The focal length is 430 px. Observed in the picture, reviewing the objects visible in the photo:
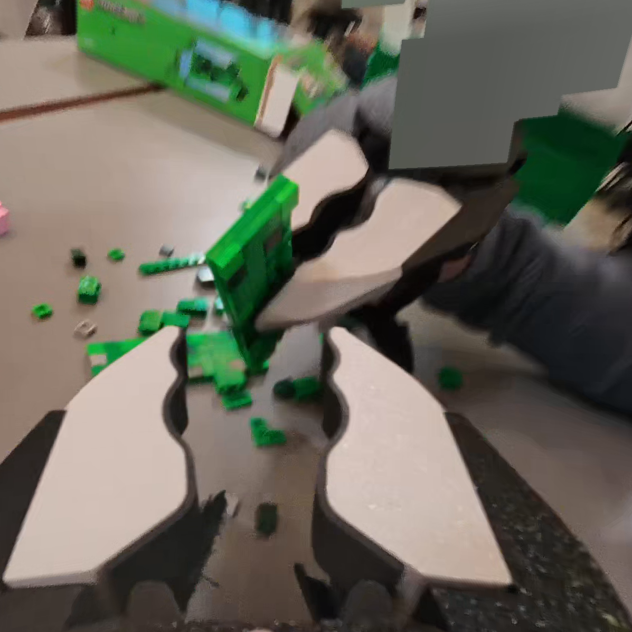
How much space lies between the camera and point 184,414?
99 millimetres

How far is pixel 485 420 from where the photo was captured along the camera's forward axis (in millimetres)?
291

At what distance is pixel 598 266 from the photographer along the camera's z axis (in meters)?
0.304

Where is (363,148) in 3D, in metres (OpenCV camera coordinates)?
(0.018, -0.070, 0.199)

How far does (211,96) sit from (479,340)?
438 millimetres

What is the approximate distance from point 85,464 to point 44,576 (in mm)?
21

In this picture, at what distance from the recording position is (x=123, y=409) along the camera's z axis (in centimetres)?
8.5

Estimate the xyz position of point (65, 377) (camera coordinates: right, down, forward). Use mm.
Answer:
(-127, 32, 196)

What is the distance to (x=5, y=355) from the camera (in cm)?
19.2

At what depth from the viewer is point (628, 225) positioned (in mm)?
2693

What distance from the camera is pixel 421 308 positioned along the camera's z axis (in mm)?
370

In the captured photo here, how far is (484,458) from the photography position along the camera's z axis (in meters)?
0.084

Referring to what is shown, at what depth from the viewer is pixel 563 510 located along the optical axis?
0.839 ft

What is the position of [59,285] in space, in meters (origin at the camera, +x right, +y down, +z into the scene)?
(-0.157, -0.017, 0.241)
